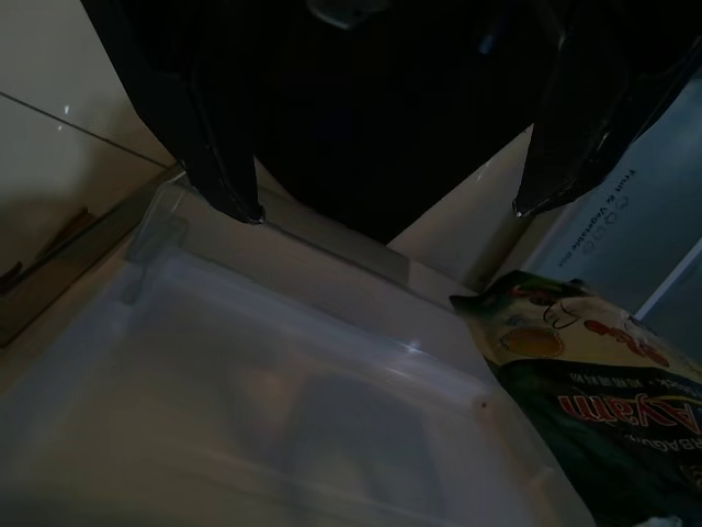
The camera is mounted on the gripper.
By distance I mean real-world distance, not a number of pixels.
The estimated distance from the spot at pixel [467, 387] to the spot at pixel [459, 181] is 37 cm.
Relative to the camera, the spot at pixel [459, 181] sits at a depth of 73 cm.
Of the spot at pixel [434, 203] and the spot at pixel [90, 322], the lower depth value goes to the spot at pixel [90, 322].
